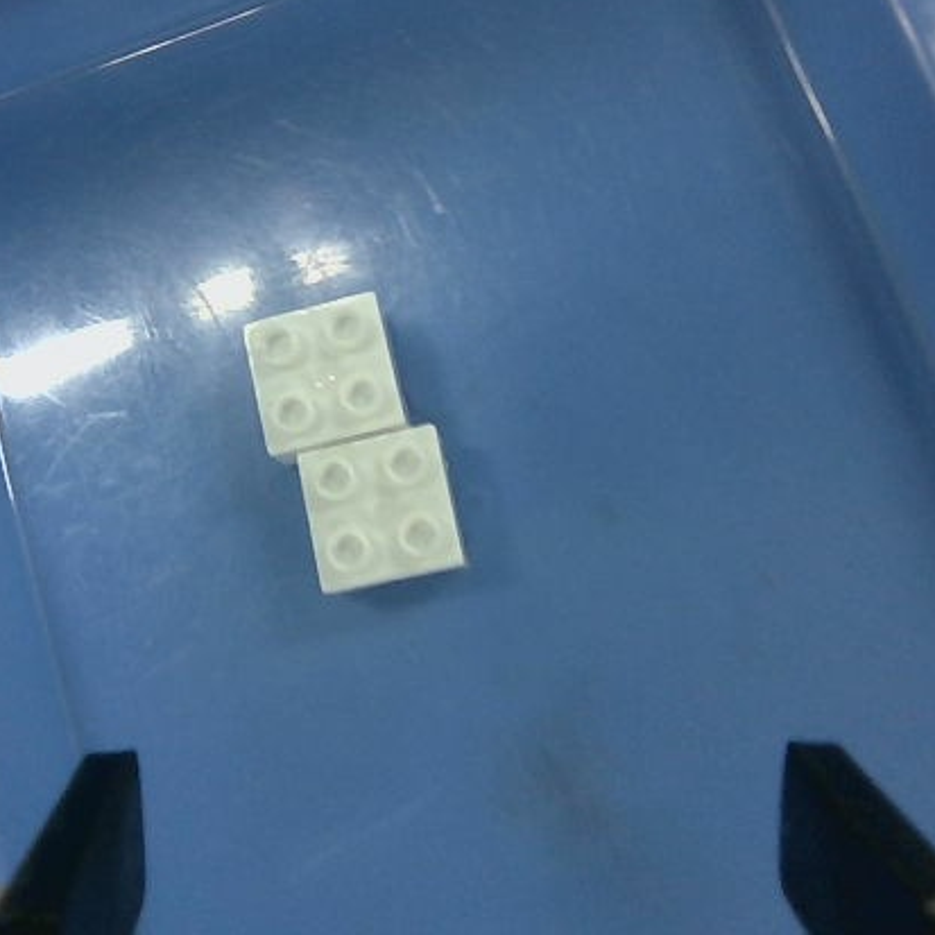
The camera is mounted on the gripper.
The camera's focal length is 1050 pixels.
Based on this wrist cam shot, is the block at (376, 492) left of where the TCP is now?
yes
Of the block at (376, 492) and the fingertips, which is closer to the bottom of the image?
the fingertips
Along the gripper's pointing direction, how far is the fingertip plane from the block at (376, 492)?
0.07 meters
